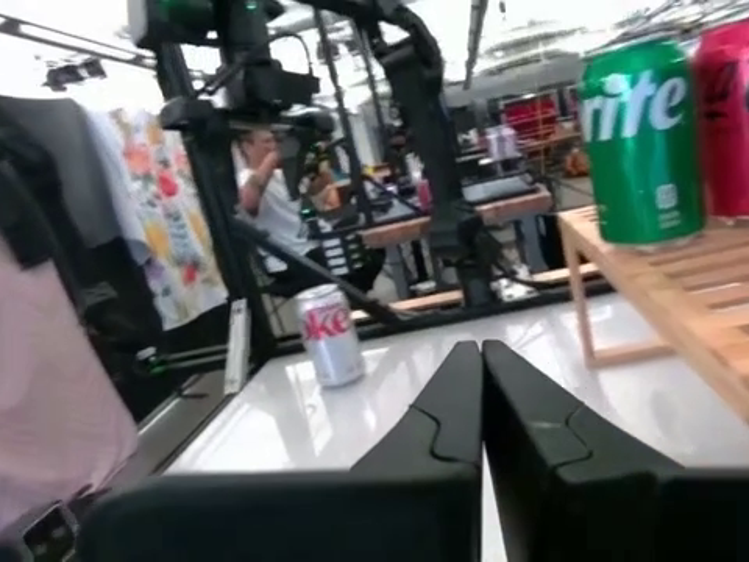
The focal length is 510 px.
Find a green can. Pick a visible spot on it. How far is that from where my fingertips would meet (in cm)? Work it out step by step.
Where the fingertips would meet: pixel (485, 366), depth: about 10.9 cm
Green can: pixel (635, 88), depth: about 28.0 cm
Ahead = object depth - fingertip depth = 28.0 - 10.9 = 17.1 cm
Right of the fingertips: about 10.1 cm
Down from the fingertips: about -12.6 cm
Straight-line distance = sqrt(ahead^2 + right^2 + down^2) = sqrt(17.1^2 + 10.1^2 + (-12.6)^2) = 23.5 cm
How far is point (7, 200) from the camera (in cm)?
211.7
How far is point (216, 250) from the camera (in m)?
0.788
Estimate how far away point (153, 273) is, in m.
3.208
